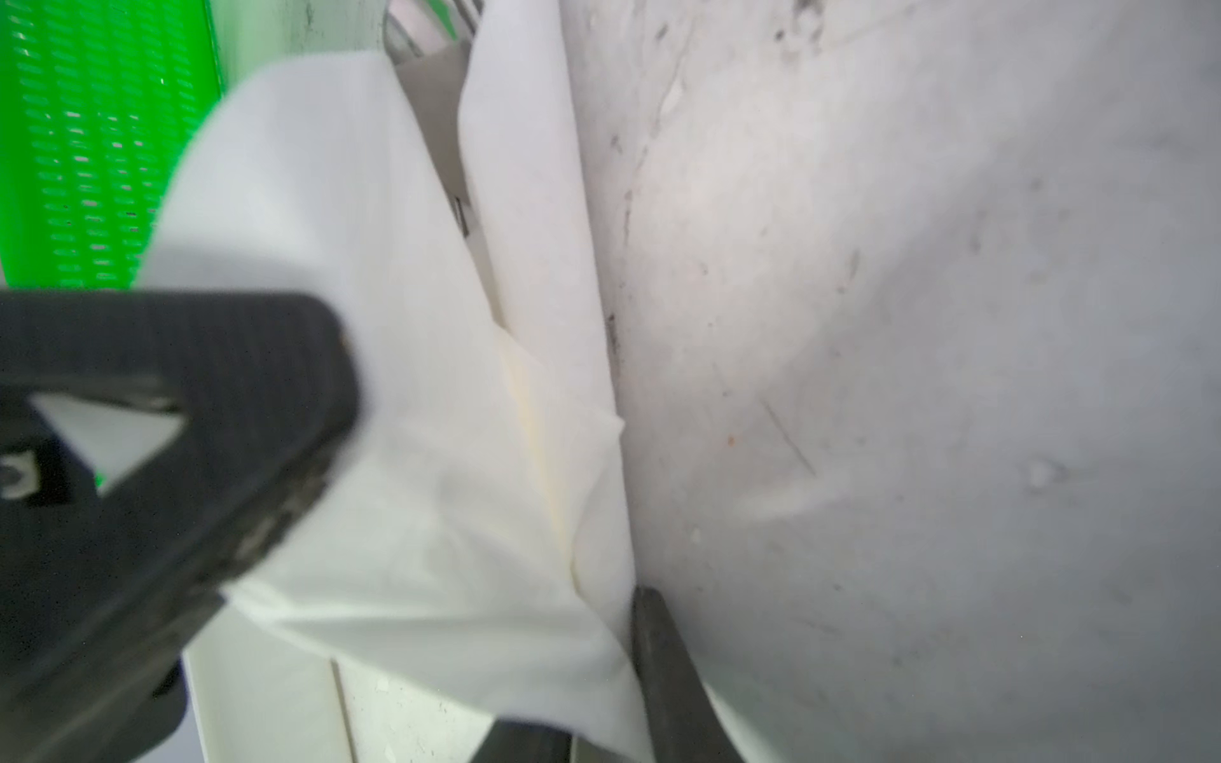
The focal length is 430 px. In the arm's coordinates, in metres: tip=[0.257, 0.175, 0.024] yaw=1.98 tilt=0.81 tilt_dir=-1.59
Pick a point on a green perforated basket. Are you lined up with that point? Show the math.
Green perforated basket: pixel (108, 67)
Going straight down, the gripper lands at: (626, 591)
Error right in the picture ≈ -0.321 m
Error up in the picture ≈ 0.184 m
Picture right, in the arm's axes = (cos(yaw), sin(yaw)) = (cos(1.98), sin(1.98)) = (-0.398, 0.917)
Picture up, in the arm's axes = (-sin(yaw), cos(yaw)) = (-0.917, -0.398)
Move = error right · picture right + error up · picture up = -0.321 · (-0.398, 0.917) + 0.184 · (-0.917, -0.398) = (-0.041, -0.368) m
Goal = tip + move = (0.257, 0.175) + (-0.041, -0.368) = (0.216, -0.193) m
Distance to move = √((-0.041)² + (-0.368)²) = 0.370 m
Lined up (within 0.02 m)? 0.370 ≥ 0.02, so no
